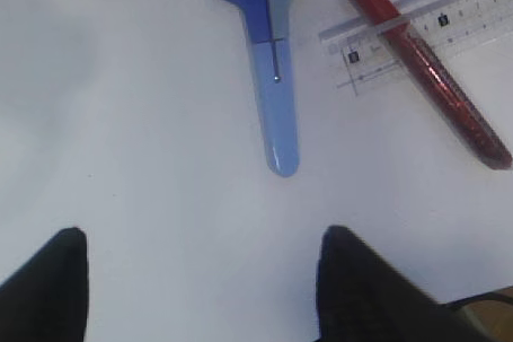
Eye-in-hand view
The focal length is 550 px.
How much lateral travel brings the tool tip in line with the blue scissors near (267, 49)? Right by 3.2 centimetres.
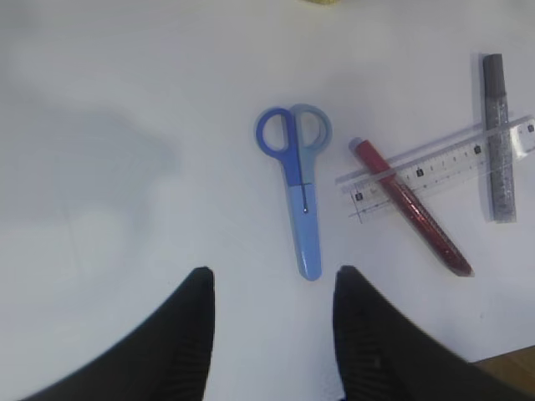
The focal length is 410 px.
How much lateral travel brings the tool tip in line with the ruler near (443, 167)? Right by 12.5 centimetres.
